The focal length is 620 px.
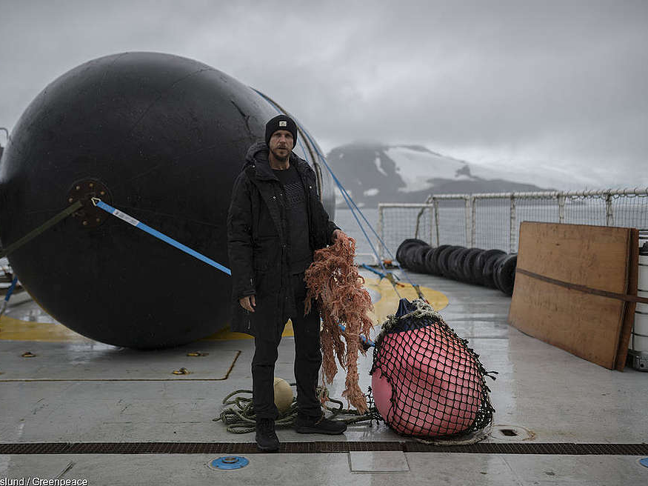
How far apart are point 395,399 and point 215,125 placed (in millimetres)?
2863

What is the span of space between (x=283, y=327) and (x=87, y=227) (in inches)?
84.0

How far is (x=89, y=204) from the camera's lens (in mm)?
5037

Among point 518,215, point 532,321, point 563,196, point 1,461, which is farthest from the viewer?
point 518,215

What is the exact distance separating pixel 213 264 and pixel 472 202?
33.1 feet

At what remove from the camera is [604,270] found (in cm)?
587

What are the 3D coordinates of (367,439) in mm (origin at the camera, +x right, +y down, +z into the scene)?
(280, 1261, 3965)

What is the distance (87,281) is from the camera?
17.0 feet

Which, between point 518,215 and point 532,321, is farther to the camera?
point 518,215

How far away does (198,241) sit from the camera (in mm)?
5269

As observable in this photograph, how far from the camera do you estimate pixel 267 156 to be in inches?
156

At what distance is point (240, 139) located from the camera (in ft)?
18.0

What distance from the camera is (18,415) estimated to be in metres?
4.37

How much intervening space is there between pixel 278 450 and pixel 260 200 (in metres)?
1.56

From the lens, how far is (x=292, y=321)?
417 cm

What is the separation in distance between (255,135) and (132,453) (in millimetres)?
3024

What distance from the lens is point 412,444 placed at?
12.7 feet

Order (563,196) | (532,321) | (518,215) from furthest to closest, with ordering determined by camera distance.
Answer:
(518,215) → (563,196) → (532,321)

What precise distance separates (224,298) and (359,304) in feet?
6.34

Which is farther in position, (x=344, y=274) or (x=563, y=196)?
(x=563, y=196)

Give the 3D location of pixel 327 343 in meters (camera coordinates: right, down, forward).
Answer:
(0.02, 0.67, 4.13)

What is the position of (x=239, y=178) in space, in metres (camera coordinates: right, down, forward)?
(-0.54, -0.42, 3.94)

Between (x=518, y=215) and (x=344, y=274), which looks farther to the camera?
(x=518, y=215)
